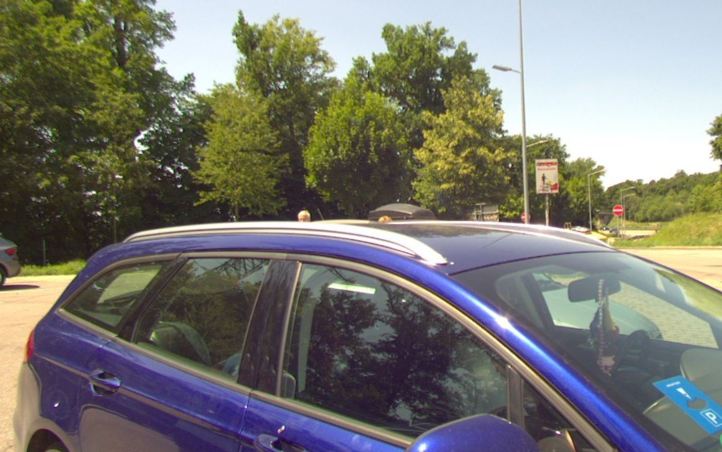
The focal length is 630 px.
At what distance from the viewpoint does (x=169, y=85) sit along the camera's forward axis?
44.6 metres

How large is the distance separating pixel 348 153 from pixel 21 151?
14955 mm

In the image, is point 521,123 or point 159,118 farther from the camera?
point 159,118

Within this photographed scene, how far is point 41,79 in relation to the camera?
29044 millimetres

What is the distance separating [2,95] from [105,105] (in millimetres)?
3924

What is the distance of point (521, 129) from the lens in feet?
87.2

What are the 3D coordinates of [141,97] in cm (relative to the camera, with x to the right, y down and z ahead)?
(-1219, -703, 3700)

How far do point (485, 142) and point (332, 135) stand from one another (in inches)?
510

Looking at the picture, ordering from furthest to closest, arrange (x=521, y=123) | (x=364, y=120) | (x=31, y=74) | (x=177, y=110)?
(x=177, y=110) > (x=364, y=120) > (x=31, y=74) > (x=521, y=123)

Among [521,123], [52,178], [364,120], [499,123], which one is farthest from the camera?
[364,120]

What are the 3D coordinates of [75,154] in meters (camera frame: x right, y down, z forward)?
(-11.69, -2.90, 27.57)

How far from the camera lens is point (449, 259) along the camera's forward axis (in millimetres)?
2569

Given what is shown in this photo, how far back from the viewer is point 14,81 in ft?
88.4

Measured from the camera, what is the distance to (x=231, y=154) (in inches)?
1319

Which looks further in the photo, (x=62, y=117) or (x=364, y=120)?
(x=364, y=120)

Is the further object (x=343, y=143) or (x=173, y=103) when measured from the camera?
(x=173, y=103)

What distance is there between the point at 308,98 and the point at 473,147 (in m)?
29.9

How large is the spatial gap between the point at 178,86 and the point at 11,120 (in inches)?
583

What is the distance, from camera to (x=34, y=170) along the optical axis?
86.5 ft

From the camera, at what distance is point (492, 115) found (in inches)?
964

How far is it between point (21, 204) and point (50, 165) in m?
3.09

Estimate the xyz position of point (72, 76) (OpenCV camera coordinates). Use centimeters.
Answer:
(-1403, -716, 3268)

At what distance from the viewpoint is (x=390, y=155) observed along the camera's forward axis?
35.6m
